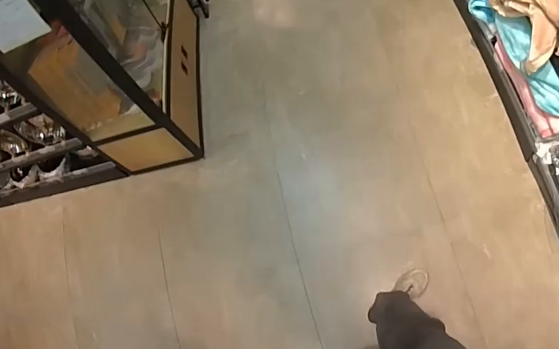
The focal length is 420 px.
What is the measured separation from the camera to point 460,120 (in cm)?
164.9

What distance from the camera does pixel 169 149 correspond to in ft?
5.60

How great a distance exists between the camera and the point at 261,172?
180.2cm

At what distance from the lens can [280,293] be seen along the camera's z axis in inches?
63.80

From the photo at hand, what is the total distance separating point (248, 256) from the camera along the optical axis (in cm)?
168.6

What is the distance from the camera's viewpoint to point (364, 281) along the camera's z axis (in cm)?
158.5

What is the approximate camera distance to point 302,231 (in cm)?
169.4

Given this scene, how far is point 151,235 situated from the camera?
5.948ft

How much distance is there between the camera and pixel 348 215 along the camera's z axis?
1660 mm
